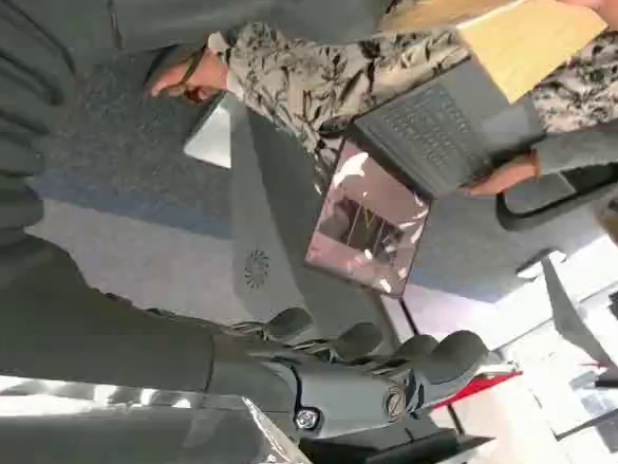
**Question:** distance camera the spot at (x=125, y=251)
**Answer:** Approx. 1635mm

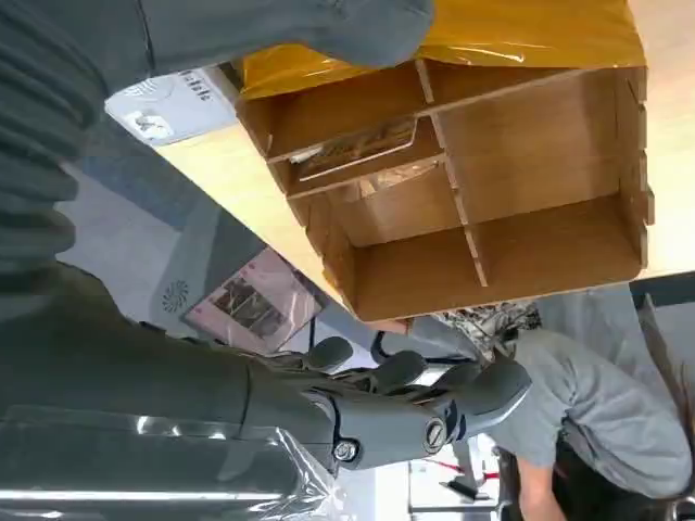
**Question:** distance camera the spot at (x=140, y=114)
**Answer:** Approx. 315mm

